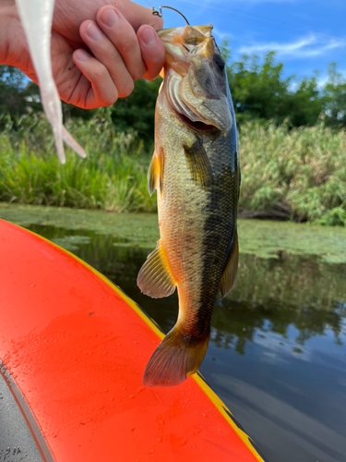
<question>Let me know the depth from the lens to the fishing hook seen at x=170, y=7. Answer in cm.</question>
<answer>43.1</answer>
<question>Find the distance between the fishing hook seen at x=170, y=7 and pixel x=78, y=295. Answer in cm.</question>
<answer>29.5</answer>
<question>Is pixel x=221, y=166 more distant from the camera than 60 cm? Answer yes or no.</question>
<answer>No.</answer>
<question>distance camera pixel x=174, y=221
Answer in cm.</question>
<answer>43.1</answer>
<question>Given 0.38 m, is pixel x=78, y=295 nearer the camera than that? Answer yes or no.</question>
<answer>No.</answer>
